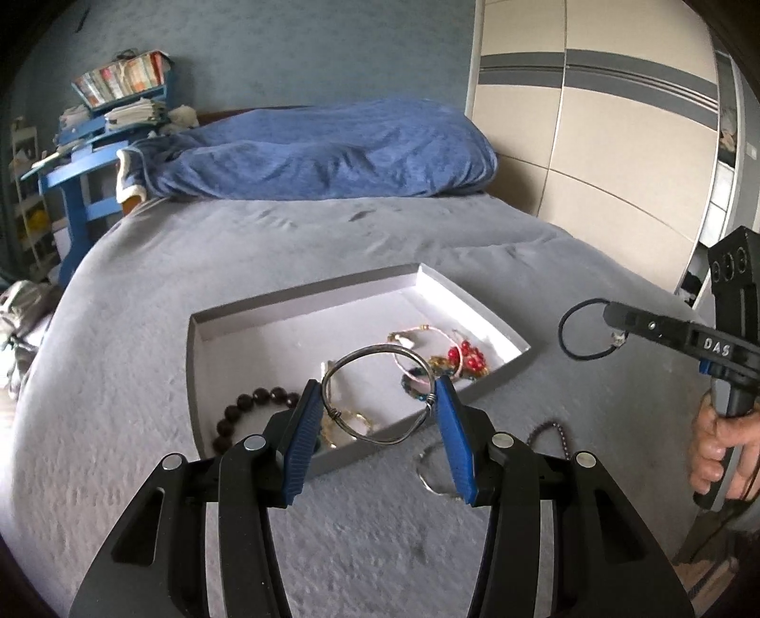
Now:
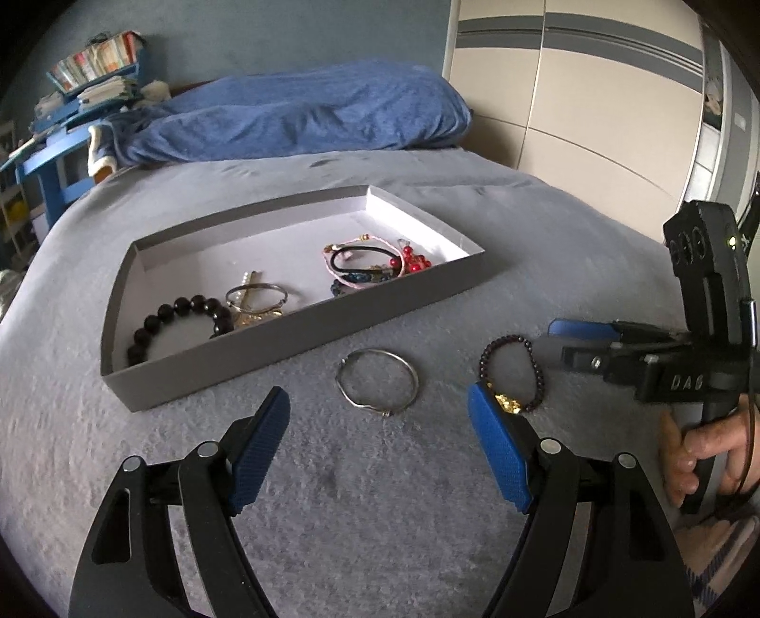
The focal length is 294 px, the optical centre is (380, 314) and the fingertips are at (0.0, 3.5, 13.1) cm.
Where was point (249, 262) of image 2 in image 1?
[314, 345]
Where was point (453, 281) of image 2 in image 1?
[503, 375]
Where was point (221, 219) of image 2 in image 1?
[281, 297]
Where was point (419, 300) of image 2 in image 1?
[475, 394]
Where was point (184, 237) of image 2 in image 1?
[244, 313]
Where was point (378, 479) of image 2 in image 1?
[454, 547]
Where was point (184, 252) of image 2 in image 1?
[244, 325]
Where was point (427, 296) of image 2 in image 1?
[483, 392]
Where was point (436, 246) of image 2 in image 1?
[486, 336]
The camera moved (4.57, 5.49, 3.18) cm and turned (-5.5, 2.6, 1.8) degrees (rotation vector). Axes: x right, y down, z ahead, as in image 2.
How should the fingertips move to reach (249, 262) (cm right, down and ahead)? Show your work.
Match in image 1: (314, 345)
Lens distortion: too large to triangulate
Depth by eye ≈ 25.2 cm
Right of the camera ≈ -12.2 cm
Down from the camera ≈ -4.9 cm
From the fingertips = (right, down, depth) − fingertips = (-12.2, -4.9, 25.2) − (0.0, 3.5, 13.1) = (-12.2, -8.4, 12.1) cm
Between the fingers? no
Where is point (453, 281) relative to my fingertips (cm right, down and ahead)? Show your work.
Match in image 1: (503, 375)
Lens distortion: too large to triangulate
Depth by eye ≈ 22.6 cm
Right of the camera ≈ 5.8 cm
Down from the camera ≈ -2.6 cm
From the fingertips = (right, down, depth) − fingertips = (5.8, -2.6, 22.6) − (0.0, 3.5, 13.1) = (5.8, -6.1, 9.5) cm
Between the fingers? no
